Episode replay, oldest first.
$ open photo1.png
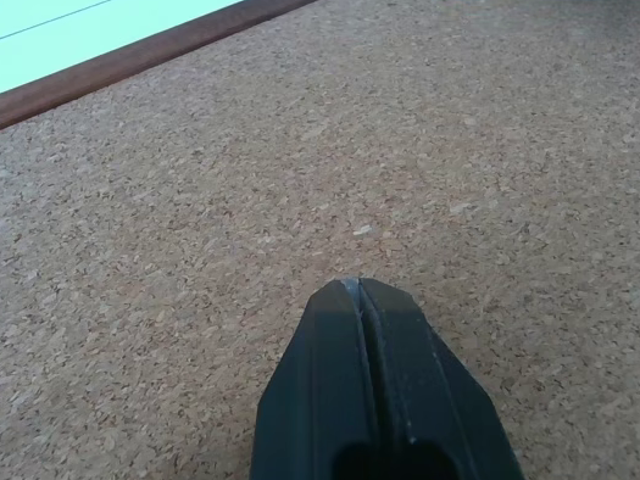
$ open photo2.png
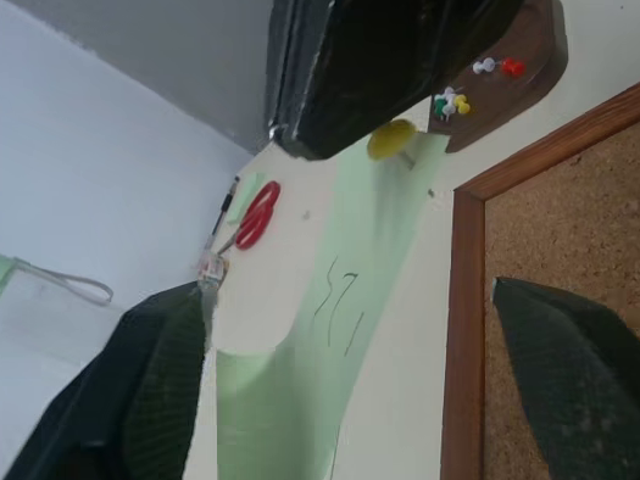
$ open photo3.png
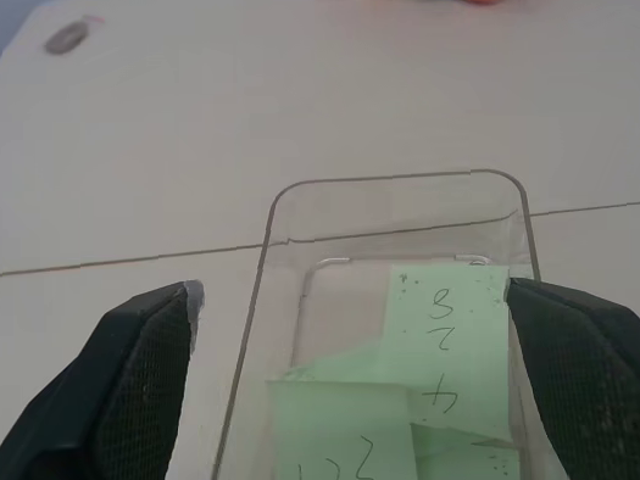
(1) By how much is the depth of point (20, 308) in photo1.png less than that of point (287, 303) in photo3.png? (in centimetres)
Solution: 15.9
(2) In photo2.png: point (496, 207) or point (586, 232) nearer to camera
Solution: point (586, 232)
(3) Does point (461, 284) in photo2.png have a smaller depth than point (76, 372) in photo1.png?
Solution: no
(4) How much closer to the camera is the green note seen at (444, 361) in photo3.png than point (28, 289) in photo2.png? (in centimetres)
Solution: 35.1
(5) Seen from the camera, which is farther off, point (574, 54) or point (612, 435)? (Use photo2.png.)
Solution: point (574, 54)
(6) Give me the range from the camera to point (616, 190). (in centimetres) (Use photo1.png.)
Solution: 12.3
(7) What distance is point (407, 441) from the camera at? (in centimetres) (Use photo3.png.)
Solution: 18.3
